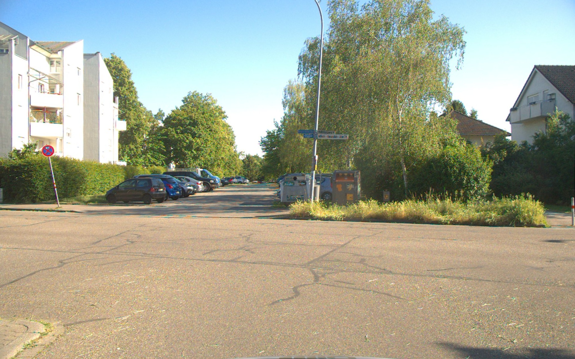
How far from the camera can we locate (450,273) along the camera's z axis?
7951 millimetres

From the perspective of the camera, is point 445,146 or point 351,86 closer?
point 445,146

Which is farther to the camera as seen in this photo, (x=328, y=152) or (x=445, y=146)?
(x=328, y=152)

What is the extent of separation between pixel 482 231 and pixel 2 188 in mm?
29458

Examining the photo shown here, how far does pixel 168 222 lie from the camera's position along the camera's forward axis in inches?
702

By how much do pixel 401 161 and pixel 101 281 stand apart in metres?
19.5

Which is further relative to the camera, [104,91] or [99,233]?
[104,91]

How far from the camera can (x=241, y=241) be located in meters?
11.7

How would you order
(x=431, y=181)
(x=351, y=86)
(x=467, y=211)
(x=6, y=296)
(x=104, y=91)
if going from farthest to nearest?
(x=104, y=91), (x=351, y=86), (x=431, y=181), (x=467, y=211), (x=6, y=296)

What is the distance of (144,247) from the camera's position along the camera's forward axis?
10.8 m

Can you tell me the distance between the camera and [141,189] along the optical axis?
2777 centimetres

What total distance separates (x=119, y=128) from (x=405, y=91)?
170ft

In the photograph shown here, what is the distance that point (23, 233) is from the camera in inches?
564

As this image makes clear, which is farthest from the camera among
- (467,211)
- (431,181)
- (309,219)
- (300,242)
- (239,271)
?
(431,181)

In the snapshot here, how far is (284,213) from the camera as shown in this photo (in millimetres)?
21170

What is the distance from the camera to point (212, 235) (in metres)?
13.1

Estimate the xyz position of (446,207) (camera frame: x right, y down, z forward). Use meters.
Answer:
(5.99, 1.15, 18.83)

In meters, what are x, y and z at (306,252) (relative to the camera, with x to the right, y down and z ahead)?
(0.30, 1.52, 10.16)

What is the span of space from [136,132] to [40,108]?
3213 centimetres

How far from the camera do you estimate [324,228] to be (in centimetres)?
1511

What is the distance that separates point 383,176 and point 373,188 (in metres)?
0.93

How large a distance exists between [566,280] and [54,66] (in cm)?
5262

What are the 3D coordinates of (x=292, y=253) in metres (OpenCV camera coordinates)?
(0.00, 1.50, 9.89)
